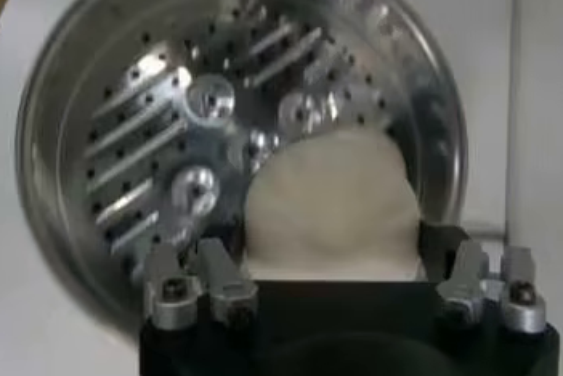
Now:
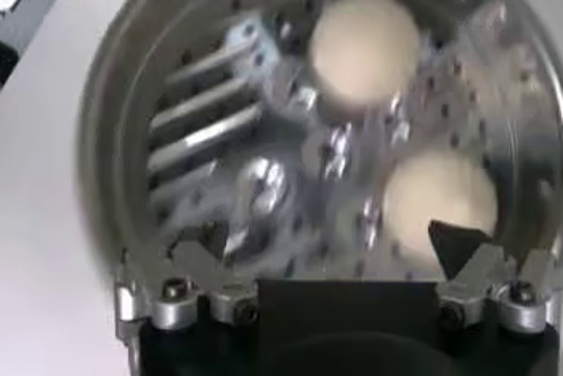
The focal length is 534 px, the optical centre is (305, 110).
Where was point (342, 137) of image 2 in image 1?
[261, 134]
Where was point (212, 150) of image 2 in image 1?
[146, 168]
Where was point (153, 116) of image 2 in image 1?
[86, 149]
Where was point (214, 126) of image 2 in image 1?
[144, 147]
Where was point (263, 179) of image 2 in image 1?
[197, 185]
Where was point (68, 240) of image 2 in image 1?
[21, 299]
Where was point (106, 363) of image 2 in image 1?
out of view
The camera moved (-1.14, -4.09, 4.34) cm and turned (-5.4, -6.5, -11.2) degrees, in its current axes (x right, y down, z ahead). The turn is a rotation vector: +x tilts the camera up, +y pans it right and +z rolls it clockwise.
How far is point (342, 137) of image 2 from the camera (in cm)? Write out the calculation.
In image 1: (261, 134)
Lens distortion: small
With the camera's turn undone = (261, 134) rotated by (5.4, 6.5, 11.2) degrees = (322, 81)
Shift in y = 81 − 137 = -56 px
Pixels from centre = 81 − 110 = -29 px
Depth = (focal length × move down − pixels from centre × move ahead) ÷ shift = (534 × (-4.09) − (-29) × 4.34) ÷ (-56) = (-2184.06 − (-125.86)) ÷ (-56) = -2058.2 ÷ (-56) = 36.8 cm
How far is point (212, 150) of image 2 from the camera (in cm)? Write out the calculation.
In image 1: (146, 168)
Lens distortion: small
With the camera's turn undone = (146, 168) rotated by (5.4, 6.5, 11.2) degrees = (207, 92)
Shift in y = 92 − 150 = -58 px
Pixels from centre = 92 − 110 = -18 px
Depth = (focal length × move down − pixels from centre × move ahead) ÷ shift = (534 × (-4.09) − (-18) × 4.34) ÷ (-58) = (-2184.06 − (-78.12)) ÷ (-58) = -2105.94 ÷ (-58) = 36.3 cm
